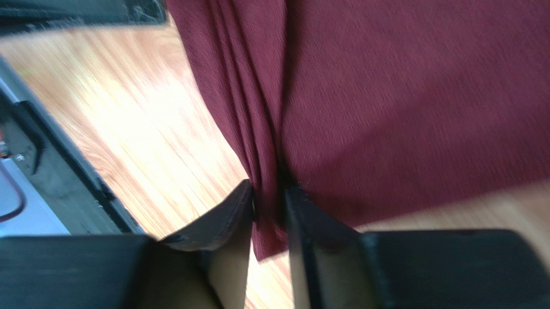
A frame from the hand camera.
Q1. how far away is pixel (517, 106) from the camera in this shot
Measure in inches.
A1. about 3.7 in

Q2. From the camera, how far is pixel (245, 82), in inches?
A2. about 5.5 in

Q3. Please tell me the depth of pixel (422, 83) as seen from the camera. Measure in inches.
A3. about 4.2 in

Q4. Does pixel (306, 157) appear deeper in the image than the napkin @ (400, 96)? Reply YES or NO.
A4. YES

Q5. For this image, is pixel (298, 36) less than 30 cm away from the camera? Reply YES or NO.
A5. YES

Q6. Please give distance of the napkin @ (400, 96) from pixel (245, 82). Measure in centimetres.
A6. about 7.2 cm

